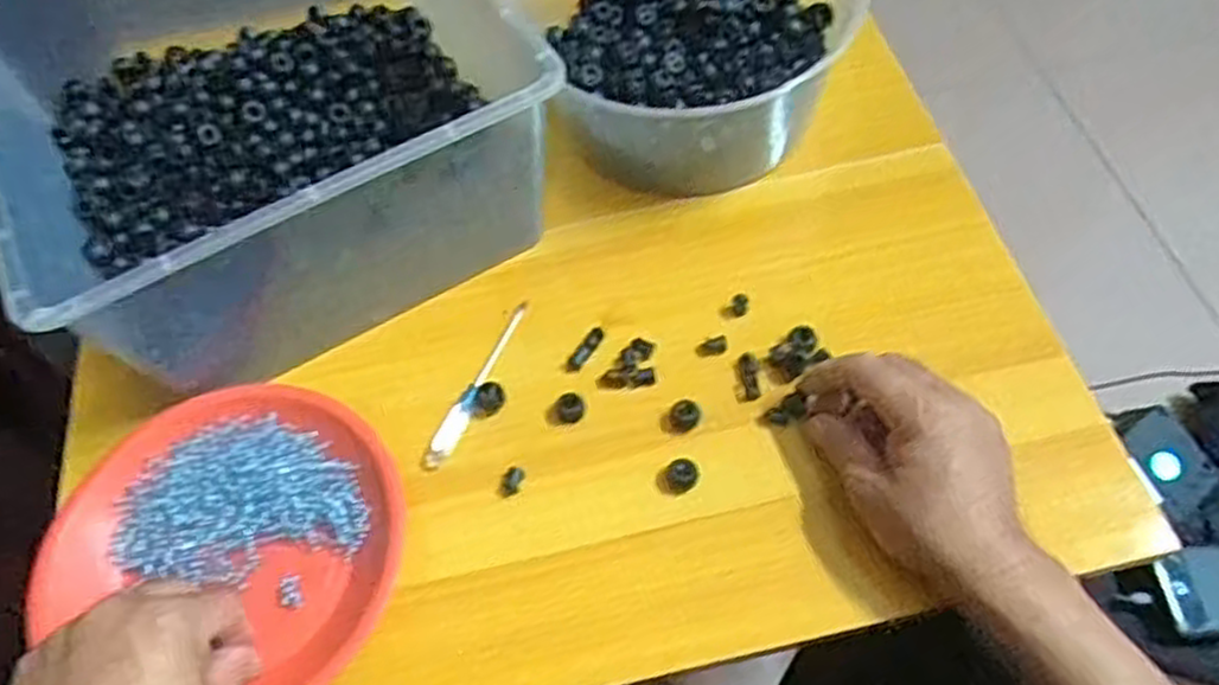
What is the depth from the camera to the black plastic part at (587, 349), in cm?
54.6
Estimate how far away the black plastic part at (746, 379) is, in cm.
52.5
